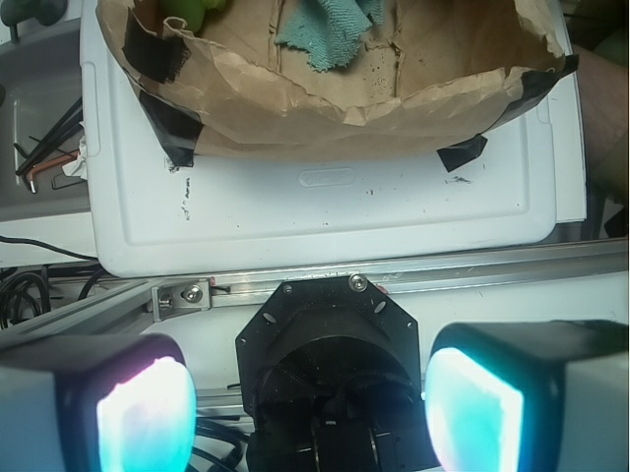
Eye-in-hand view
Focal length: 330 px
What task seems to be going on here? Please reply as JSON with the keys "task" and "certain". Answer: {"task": "possibly picking items from or placing items into an open paper container", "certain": false}
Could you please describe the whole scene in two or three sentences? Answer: The camera looks down past two brightly glowing gripper fingers and a black mount at a metal rail and a white plastic surface. An open brown paper container with black tape on it sits on the white surface, holding a teal cloth and something green. At the left there is a grey tray with some thin tools in it, along with some black cables.
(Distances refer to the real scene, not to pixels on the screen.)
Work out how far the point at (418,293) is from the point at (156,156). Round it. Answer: Around 0.26 m.
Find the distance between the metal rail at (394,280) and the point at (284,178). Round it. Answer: Around 0.13 m.
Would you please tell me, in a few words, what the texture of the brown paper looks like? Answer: Crumpled and creased
